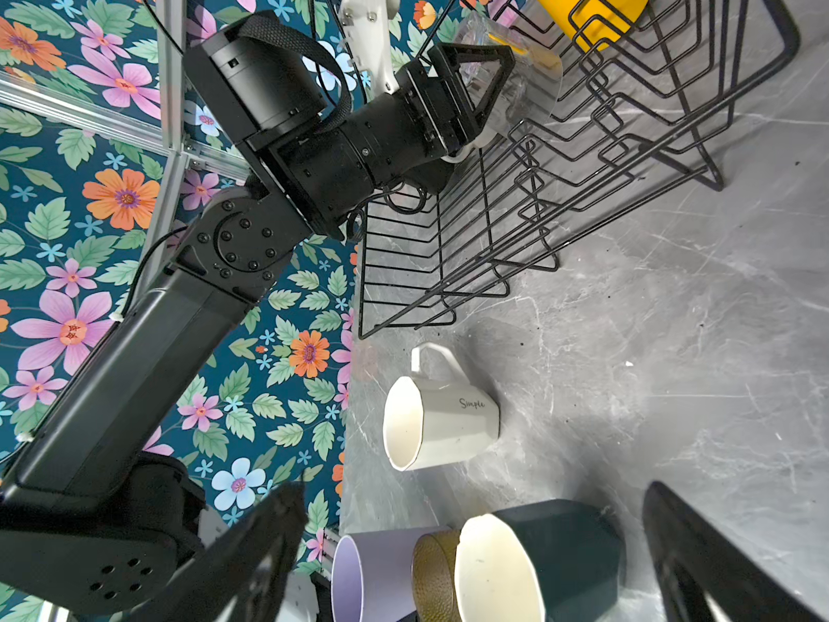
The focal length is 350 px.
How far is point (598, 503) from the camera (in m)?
0.293
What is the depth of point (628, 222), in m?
0.311
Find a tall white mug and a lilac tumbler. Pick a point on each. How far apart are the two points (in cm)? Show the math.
Tall white mug: pixel (440, 415), depth ≈ 33.3 cm
Lilac tumbler: pixel (374, 555), depth ≈ 34.7 cm
Difference across the image ≈ 15.1 cm
Depth difference = 34.7 − 33.3 = 1.4 cm
Total distance = √(difference across the image² + depth difference²) = √(15.1² + 1.4²) = 15.2 cm
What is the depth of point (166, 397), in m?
0.246
